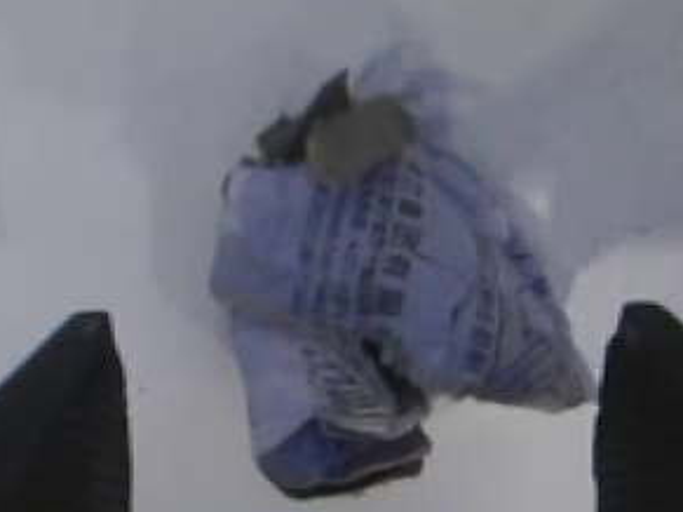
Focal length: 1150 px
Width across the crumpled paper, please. Approx. 0.041 meters
